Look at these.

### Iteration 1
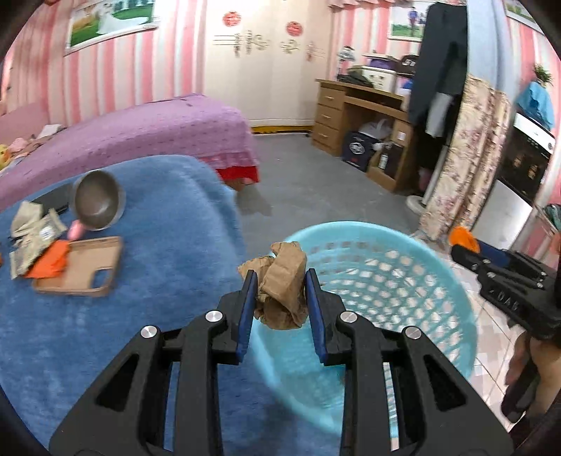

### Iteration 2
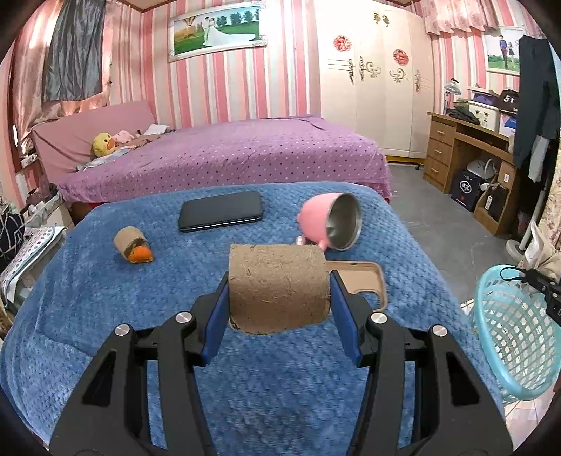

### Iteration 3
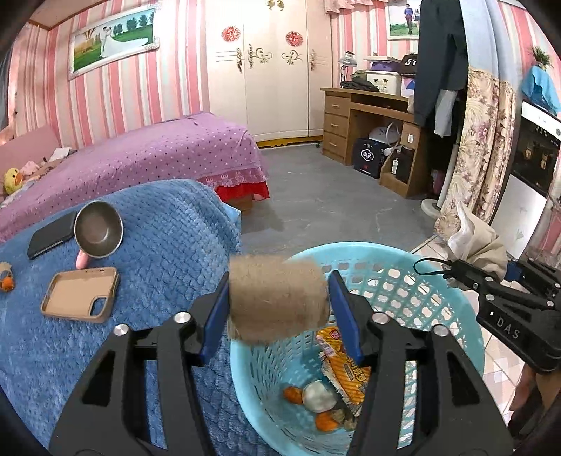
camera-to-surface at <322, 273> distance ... 120 mm.
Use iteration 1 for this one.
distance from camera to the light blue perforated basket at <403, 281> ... 272 mm.
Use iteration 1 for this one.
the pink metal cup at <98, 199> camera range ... 233 mm.
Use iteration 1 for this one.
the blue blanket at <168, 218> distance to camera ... 244 mm.
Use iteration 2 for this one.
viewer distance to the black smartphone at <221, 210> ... 378 mm.
